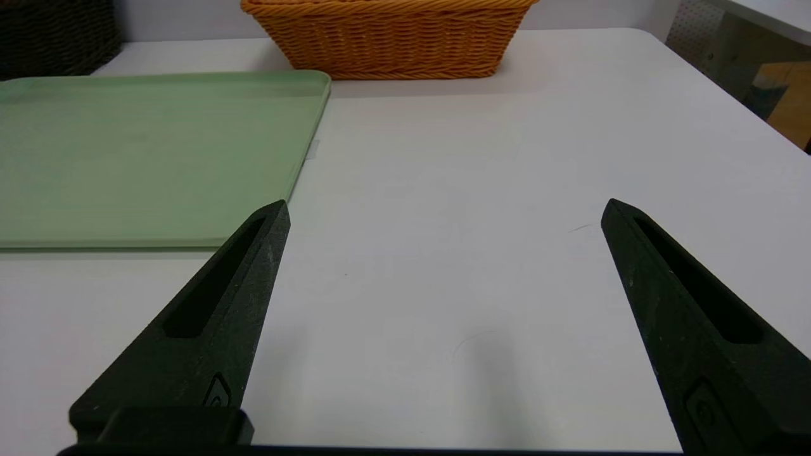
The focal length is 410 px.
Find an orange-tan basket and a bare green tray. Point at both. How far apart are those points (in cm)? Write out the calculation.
Orange-tan basket: at (353, 38), depth ≈ 41.4 cm
Bare green tray: at (147, 157), depth ≈ 34.7 cm
Offset in the image plane ≈ 21.2 cm
Depth offset = 41.4 - 34.7 = 6.7 cm
Total distance = √(offset in the image plane² + depth offset²) = √(21.2² + 6.7²) = 22.2 cm
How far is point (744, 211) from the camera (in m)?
0.278
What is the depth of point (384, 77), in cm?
45.2
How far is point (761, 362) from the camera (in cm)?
6.7
